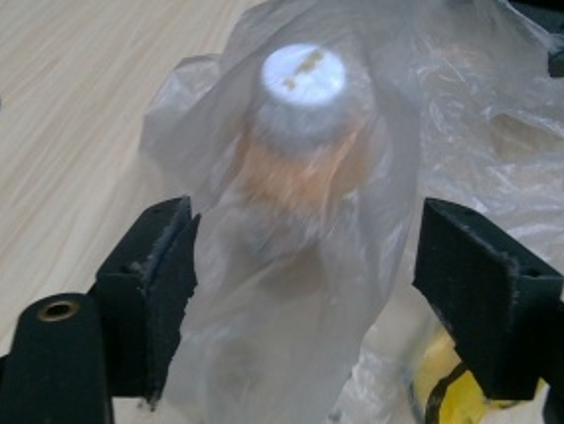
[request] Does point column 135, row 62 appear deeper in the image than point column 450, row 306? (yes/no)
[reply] Yes
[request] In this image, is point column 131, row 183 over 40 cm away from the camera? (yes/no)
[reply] No
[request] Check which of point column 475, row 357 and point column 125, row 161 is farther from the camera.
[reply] point column 125, row 161
